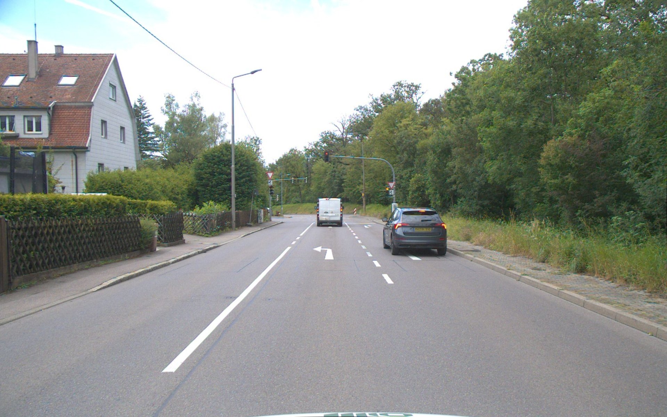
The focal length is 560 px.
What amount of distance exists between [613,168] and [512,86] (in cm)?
801

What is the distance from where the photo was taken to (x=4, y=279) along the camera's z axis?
10.4 m

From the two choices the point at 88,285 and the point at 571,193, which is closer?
the point at 88,285

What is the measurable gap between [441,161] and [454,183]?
112 inches

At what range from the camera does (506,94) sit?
27.7m

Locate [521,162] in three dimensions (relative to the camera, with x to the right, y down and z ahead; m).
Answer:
(9.00, -1.98, 27.57)

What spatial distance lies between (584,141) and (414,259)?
10.3m

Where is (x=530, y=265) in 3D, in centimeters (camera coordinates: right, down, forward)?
(477, 143, 1393)

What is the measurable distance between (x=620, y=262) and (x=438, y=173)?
37762mm

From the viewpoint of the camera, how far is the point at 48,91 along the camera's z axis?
125 feet

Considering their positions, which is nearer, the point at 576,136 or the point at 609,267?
the point at 609,267

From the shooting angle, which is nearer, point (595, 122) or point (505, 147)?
point (595, 122)

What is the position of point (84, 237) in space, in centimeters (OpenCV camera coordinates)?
(-633, 76, 1396)

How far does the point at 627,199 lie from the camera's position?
22.4m

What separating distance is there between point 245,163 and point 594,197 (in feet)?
74.7

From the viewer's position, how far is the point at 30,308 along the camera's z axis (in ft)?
29.0

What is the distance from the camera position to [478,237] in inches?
816

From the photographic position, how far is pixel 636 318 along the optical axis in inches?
291

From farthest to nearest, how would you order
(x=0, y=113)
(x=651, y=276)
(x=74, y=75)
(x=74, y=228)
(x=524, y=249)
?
(x=74, y=75) > (x=0, y=113) > (x=524, y=249) > (x=74, y=228) > (x=651, y=276)

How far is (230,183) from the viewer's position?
3781 cm

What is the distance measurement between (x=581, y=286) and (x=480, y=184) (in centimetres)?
3050

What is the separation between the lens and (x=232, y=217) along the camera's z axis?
3382 cm

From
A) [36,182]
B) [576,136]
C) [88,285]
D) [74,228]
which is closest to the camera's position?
[88,285]
